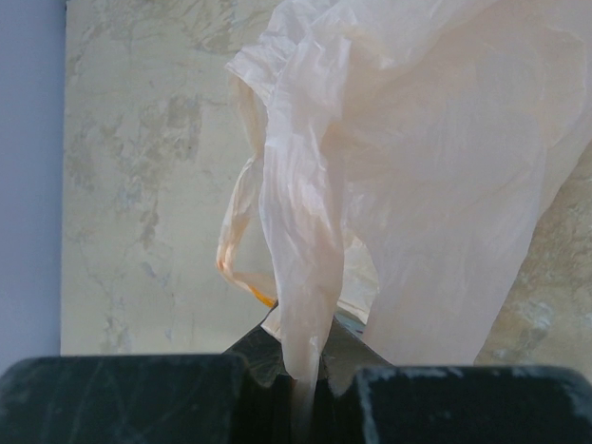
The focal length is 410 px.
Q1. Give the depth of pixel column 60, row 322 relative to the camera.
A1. 818mm

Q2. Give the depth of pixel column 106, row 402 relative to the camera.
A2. 31mm

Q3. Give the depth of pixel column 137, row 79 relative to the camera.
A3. 590mm

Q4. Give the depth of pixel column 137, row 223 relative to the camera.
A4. 590mm

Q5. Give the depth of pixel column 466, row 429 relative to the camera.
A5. 30mm

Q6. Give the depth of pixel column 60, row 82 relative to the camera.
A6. 799mm

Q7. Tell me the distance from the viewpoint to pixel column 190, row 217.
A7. 510mm

